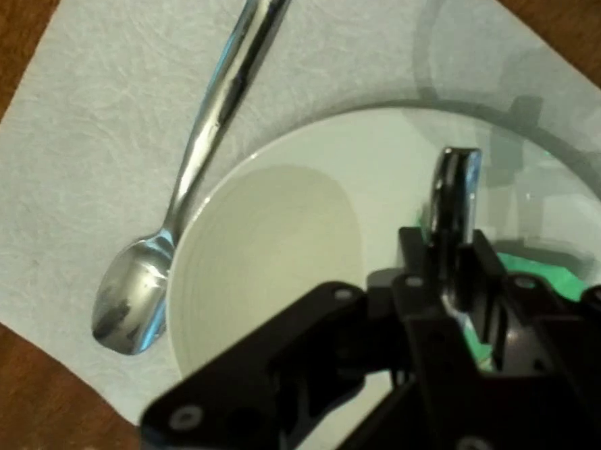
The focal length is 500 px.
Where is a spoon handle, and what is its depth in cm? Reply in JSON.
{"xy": [254, 32], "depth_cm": 21.5}
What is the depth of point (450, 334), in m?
0.098
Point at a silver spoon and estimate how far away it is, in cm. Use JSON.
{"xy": [127, 322], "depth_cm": 25.2}
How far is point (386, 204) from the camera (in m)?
0.233
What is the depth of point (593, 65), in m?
0.216
